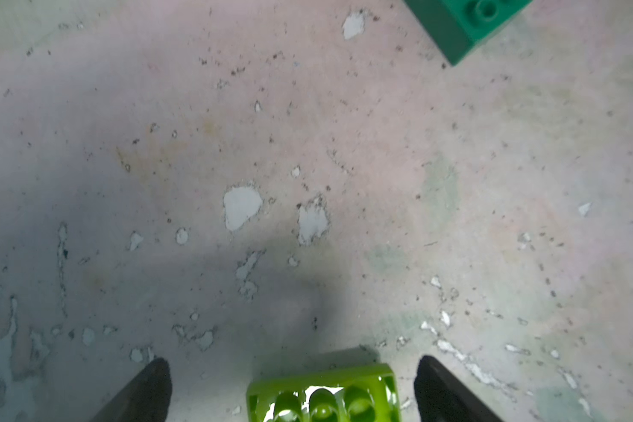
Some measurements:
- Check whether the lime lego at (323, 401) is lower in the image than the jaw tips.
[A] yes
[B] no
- [A]
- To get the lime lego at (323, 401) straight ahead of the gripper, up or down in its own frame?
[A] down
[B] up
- [A]
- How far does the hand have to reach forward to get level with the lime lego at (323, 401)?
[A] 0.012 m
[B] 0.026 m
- [A]
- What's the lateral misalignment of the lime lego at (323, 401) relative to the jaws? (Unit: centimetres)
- 1.5 cm right
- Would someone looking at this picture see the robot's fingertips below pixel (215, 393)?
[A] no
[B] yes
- [A]
